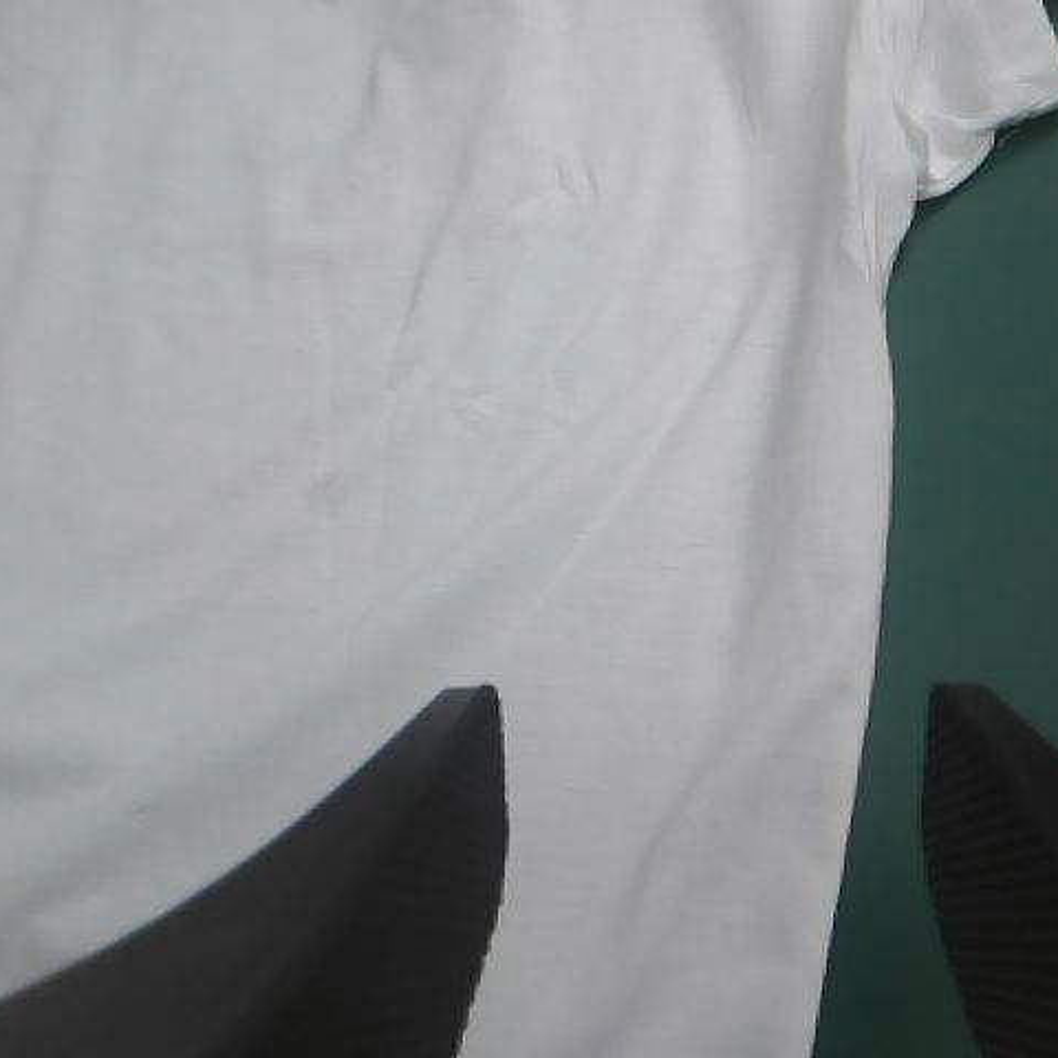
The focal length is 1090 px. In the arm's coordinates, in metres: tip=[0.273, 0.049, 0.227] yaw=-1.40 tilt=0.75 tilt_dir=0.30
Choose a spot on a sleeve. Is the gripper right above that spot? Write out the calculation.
Sleeve: pixel (984, 91)
Going straight down, the gripper lands at: (764, 839)
Error right in the image ≈ 0.066 m
Error up in the image ≈ 0.212 m
Image right, in the arm's axes = (cos(yaw), sin(yaw)) = (cos(-1.40), sin(-1.40)) = (0.170, -0.985)
Image up, in the arm's axes = (-sin(yaw), cos(yaw)) = (0.985, 0.170)
Move = error right * image right + error up * image up = 0.066 * (0.170, -0.985) + 0.212 * (0.985, 0.170) = (0.220, -0.029) m
Target = tip + move = (0.273, 0.049) + (0.220, -0.029) = (0.493, 0.020) m
Length of the move = sqrt(0.220^2 + (-0.029)^2) = 0.222 m
Lined up (within 0.02 m)? 0.222 >= 0.02, so no
